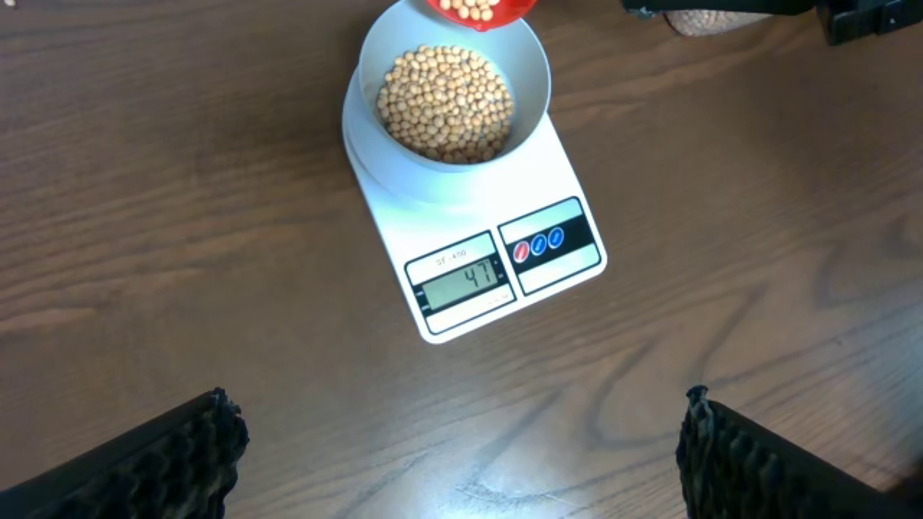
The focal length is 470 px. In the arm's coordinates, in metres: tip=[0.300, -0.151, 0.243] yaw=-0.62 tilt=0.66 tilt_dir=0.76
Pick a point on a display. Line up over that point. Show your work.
Display: pixel (472, 278)
Where the gripper would land: (412, 371)
Error right in the image: about 0.040 m
Error up in the image: about 0.066 m
Image right, in the arm's axes = (cos(yaw), sin(yaw)) = (cos(-0.62), sin(-0.62)) = (0.814, -0.581)
Image up, in the arm's axes = (-sin(yaw), cos(yaw)) = (0.581, 0.814)
Move = error right * image right + error up * image up = 0.040 * (0.814, -0.581) + 0.066 * (0.581, 0.814) = (0.071, 0.030) m
Goal = tip + move = (0.300, -0.151) + (0.071, 0.030) = (0.371, -0.121) m
Distance to move = sqrt(0.071^2 + 0.030^2) = 0.077 m
Lined up already (within 0.02 m)? 0.077 >= 0.02, so no
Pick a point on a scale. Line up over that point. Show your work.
Scale: pixel (488, 231)
Where the gripper would land: (412, 371)
Error right in the image: about 0.050 m
Error up in the image: about 0.100 m
Image right, in the arm's axes = (cos(yaw), sin(yaw)) = (cos(-0.62), sin(-0.62)) = (0.814, -0.581)
Image up, in the arm's axes = (-sin(yaw), cos(yaw)) = (0.581, 0.814)
Move = error right * image right + error up * image up = 0.050 * (0.814, -0.581) + 0.100 * (0.581, 0.814) = (0.099, 0.052) m
Goal = tip + move = (0.300, -0.151) + (0.099, 0.052) = (0.399, -0.099) m
Distance to move = sqrt(0.099^2 + 0.052^2) = 0.112 m
Lined up already (within 0.02 m)? 0.112 >= 0.02, so no
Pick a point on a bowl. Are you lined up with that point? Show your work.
Bowl: pixel (408, 28)
Where the gripper would land: (412, 371)
Error right in the image: about -0.012 m
Error up in the image: about 0.222 m
Image right, in the arm's axes = (cos(yaw), sin(yaw)) = (cos(-0.62), sin(-0.62)) = (0.814, -0.581)
Image up, in the arm's axes = (-sin(yaw), cos(yaw)) = (0.581, 0.814)
Move = error right * image right + error up * image up = -0.012 * (0.814, -0.581) + 0.222 * (0.581, 0.814) = (0.119, 0.188) m
Goal = tip + move = (0.300, -0.151) + (0.119, 0.188) = (0.419, 0.037) m
Distance to move = sqrt(0.119^2 + 0.188^2) = 0.222 m
Lined up (within 0.02 m)? 0.222 >= 0.02, so no
